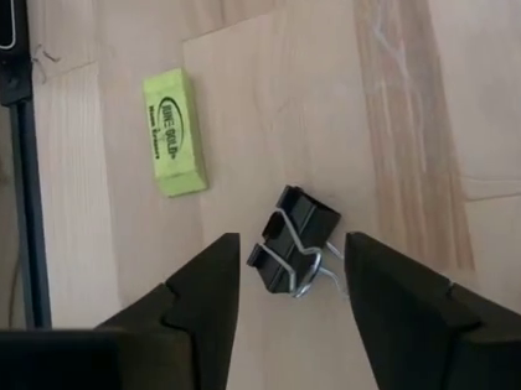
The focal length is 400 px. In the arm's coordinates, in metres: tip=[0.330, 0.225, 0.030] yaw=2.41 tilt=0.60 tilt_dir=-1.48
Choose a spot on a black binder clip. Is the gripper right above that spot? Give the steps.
Black binder clip: at (292, 240)
Where the gripper would land: (320, 238)
Offset right in the image ≈ -0.009 m
Offset up in the image ≈ -0.001 m
Image right, in the arm's axes = (cos(yaw), sin(yaw)) = (cos(2.41), sin(2.41)) = (-0.744, 0.668)
Image up, in the arm's axes = (-sin(yaw), cos(yaw)) = (-0.668, -0.744)
Move = offset right * image right + offset up * image up = -0.009 * (-0.744, 0.668) + (-0.001) * (-0.668, -0.744) = (0.007, -0.005) m
Target = tip + move = (0.330, 0.225) + (0.007, -0.005) = (0.337, 0.220) m
Distance to move = sqrt(0.007^2 + (-0.005)^2) = 0.009 m
Lined up (within 0.02 m)? 0.009 < 0.02, so yes
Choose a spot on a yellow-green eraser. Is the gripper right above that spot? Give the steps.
Yellow-green eraser: at (174, 131)
Where the gripper would land: (320, 238)
Offset right in the image ≈ -0.058 m
Offset up in the image ≈ 0.039 m
Image right, in the arm's axes = (cos(yaw), sin(yaw)) = (cos(2.41), sin(2.41)) = (-0.744, 0.668)
Image up, in the arm's axes = (-sin(yaw), cos(yaw)) = (-0.668, -0.744)
Move = offset right * image right + offset up * image up = -0.058 * (-0.744, 0.668) + 0.039 * (-0.668, -0.744) = (0.017, -0.068) m
Target = tip + move = (0.330, 0.225) + (0.017, -0.068) = (0.347, 0.157) m
Distance to move = sqrt(0.017^2 + (-0.068)^2) = 0.070 m
Lined up (within 0.02 m)? 0.070 >= 0.02, so no
